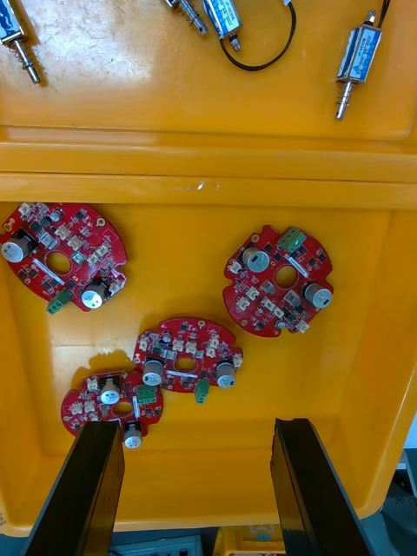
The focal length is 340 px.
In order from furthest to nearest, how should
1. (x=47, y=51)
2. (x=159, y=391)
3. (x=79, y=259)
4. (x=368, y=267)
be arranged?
(x=159, y=391) > (x=368, y=267) > (x=79, y=259) > (x=47, y=51)

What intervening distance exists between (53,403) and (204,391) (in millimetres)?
143

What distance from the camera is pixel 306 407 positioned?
34.0 centimetres

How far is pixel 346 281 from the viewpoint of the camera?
286mm

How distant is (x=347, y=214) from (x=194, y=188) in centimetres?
14.3

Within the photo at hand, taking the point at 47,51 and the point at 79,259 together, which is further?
the point at 79,259

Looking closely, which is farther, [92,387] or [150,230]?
[92,387]

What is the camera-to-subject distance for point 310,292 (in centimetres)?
26.8

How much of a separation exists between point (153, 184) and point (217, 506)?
296mm

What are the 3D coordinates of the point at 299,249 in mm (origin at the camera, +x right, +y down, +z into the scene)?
(77, -15, 265)

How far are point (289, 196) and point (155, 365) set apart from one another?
7.11 inches

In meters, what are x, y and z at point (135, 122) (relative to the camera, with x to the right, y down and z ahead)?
(-0.043, -0.098, 0.227)

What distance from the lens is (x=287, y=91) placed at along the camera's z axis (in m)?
0.225

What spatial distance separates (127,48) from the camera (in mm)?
210

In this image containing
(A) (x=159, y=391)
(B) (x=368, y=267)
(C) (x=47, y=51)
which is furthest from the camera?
(A) (x=159, y=391)

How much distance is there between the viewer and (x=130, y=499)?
1.027 ft

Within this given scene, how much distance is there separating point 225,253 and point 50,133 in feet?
0.480

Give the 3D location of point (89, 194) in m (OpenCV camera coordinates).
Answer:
(-0.058, -0.040, 0.180)

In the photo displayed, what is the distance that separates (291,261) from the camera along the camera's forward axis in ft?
0.879

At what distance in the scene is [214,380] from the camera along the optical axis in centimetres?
30.6

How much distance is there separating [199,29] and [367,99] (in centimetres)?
12.1

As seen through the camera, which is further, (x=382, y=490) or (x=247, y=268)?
(x=382, y=490)

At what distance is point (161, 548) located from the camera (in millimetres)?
1524
